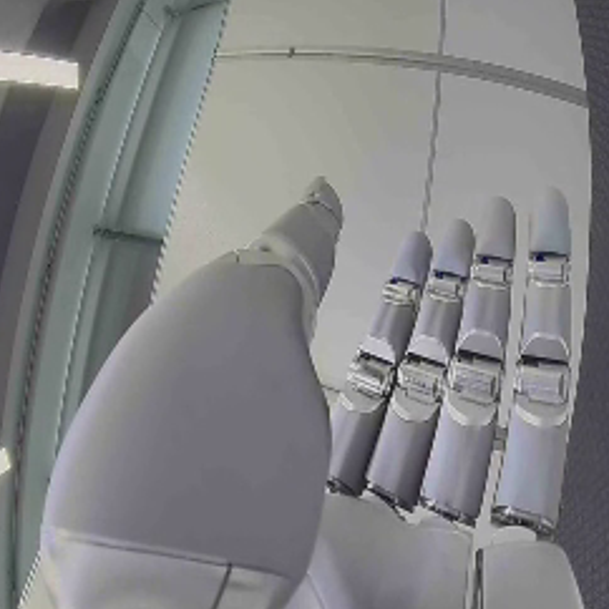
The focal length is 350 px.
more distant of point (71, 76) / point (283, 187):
point (71, 76)
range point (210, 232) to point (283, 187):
0.32 metres
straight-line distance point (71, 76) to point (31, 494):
1.69 metres
